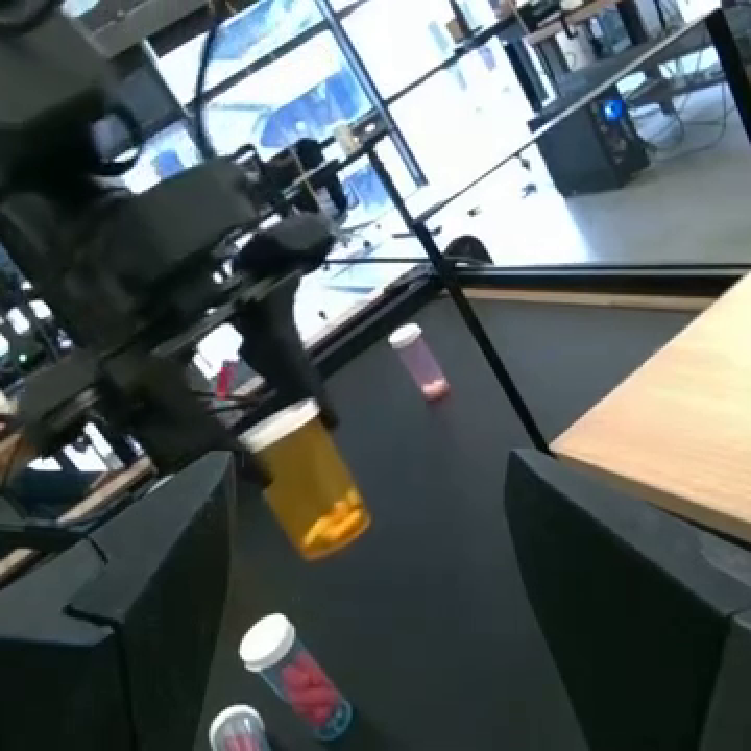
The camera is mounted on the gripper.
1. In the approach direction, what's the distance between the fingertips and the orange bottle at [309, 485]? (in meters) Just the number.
0.177
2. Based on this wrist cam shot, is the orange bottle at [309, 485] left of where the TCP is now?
Yes.
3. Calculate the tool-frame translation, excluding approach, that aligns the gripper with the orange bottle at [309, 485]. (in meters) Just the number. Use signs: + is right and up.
-0.016, -0.100
